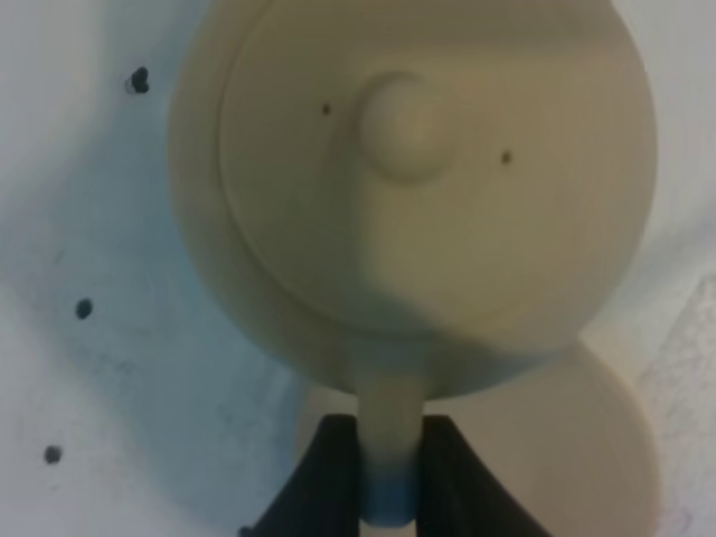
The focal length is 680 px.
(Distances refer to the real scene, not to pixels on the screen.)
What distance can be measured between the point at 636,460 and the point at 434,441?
118mm

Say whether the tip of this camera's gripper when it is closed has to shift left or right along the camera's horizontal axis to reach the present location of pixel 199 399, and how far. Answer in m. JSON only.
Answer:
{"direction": "left", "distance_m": 0.059}

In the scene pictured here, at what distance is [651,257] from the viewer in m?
0.194

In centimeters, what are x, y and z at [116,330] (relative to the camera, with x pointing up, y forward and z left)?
(-2.0, 23.4, 8.4)

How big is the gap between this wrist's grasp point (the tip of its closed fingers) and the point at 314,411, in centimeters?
10.2

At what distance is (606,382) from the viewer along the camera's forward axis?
0.199 meters

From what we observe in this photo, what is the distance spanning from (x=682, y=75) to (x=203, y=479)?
0.196m

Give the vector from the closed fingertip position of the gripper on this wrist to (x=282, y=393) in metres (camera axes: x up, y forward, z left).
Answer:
(-0.010, 0.101, 0.030)

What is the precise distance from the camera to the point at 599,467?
0.201 m

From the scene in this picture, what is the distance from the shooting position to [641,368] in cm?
20.0

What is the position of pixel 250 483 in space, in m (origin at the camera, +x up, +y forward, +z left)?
(-0.072, 0.233, 0.039)

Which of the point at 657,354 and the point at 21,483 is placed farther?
the point at 21,483

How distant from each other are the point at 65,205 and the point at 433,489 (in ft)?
0.573

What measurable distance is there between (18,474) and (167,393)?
7.2cm

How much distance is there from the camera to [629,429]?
0.655 ft

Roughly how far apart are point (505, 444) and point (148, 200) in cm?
13.7

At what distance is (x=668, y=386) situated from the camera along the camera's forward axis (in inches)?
7.85

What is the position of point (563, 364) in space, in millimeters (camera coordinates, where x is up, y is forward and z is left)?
(-26, 198, -58)

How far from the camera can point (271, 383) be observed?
22.5cm

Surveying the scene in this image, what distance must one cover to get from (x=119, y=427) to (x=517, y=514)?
0.607ft

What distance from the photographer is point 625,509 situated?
0.664 feet

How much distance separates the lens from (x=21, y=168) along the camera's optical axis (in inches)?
9.05

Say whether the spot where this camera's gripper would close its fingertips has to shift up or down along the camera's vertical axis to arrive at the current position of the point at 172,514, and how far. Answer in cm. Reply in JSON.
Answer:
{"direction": "down", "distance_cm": 5.5}

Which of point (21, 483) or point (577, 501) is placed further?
point (21, 483)
